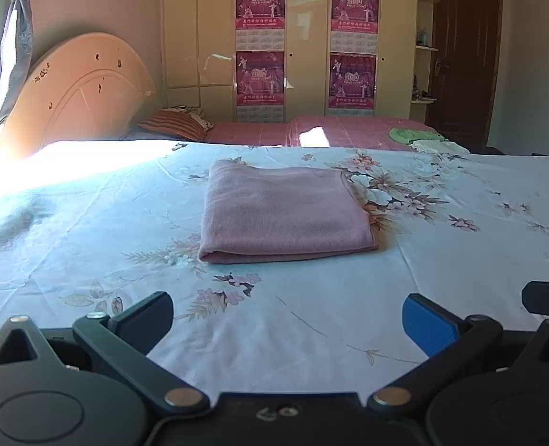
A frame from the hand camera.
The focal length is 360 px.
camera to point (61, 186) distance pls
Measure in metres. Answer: approximately 0.637 m
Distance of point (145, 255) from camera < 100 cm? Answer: yes
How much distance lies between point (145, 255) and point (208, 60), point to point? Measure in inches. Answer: approximately 97.2 in
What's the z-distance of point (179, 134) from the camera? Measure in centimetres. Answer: approximately 191.8 cm
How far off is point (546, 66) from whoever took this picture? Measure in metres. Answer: approximately 2.246 m
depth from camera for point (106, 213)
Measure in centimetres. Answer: approximately 56.5 cm
